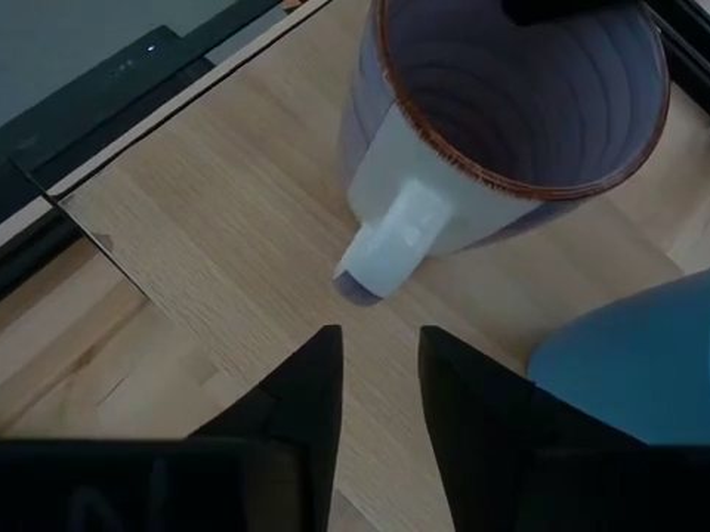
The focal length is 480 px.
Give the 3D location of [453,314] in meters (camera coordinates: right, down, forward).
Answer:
(0.044, 0.022, 0.217)

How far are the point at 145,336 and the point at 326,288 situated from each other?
0.173 meters

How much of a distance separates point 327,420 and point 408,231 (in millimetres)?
64

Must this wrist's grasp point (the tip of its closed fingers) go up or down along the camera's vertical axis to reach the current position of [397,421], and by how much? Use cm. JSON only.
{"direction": "down", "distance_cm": 4.4}

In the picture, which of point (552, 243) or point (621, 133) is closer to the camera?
point (621, 133)

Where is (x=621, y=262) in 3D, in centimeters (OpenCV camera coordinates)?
(13.5, -0.2, 24.4)

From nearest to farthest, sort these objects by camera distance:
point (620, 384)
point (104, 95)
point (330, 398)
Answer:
point (330, 398), point (620, 384), point (104, 95)

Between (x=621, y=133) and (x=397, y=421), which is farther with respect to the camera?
(x=397, y=421)

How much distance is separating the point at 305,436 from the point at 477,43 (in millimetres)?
153

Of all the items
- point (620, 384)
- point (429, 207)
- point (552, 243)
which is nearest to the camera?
point (429, 207)

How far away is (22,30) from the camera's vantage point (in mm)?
1292

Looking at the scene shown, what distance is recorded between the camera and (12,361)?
296 mm

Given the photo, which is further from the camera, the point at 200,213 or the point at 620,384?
the point at 200,213

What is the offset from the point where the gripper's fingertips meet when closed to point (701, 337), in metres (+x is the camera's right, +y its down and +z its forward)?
(0.079, -0.002, 0.011)

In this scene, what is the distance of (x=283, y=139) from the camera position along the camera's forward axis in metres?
0.219

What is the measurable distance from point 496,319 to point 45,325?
0.918ft

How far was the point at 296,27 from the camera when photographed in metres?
0.236

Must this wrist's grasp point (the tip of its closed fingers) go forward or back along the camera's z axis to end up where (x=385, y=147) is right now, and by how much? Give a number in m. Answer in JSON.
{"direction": "forward", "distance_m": 0.019}

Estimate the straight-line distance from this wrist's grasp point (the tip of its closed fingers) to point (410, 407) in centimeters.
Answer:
10.0

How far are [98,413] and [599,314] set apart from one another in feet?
0.959

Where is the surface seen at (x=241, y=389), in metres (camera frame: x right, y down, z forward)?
(-0.045, 0.049, 0.188)

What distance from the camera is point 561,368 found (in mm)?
184

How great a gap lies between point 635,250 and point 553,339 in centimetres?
8.0

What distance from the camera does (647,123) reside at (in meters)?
0.127

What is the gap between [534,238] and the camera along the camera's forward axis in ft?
0.782

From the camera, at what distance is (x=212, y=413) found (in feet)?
1.031

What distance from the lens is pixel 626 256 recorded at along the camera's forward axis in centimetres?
24.6
